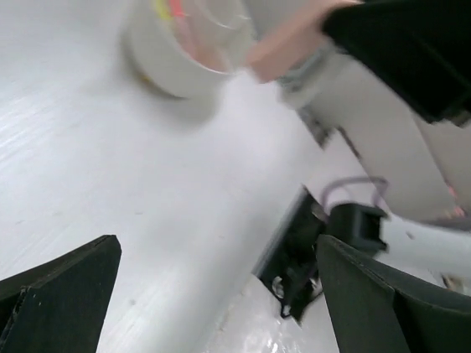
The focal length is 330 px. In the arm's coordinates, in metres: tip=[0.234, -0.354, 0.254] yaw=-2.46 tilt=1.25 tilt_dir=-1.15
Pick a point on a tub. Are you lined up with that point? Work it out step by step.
Tub: at (173, 59)
Where the gripper would land if it went straight down: (81, 273)
Gap right in the image ≈ 0.053 m
Gap up in the image ≈ 0.234 m
Image right, in the arm's axes = (cos(yaw), sin(yaw)) = (cos(-2.46), sin(-2.46)) = (-0.777, -0.630)
Image up, in the arm's axes = (-sin(yaw), cos(yaw)) = (0.630, -0.777)
Move = gap right × image right + gap up × image up = 0.053 × (-0.777, -0.630) + 0.234 × (0.630, -0.777) = (0.106, -0.215) m
Target = tip + move = (0.234, -0.354) + (0.106, -0.215) = (0.340, -0.569) m
Length of the move = √(0.106² + (-0.215)²) = 0.240 m
Lined up (within 0.02 m)? 0.240 ≥ 0.02, so no
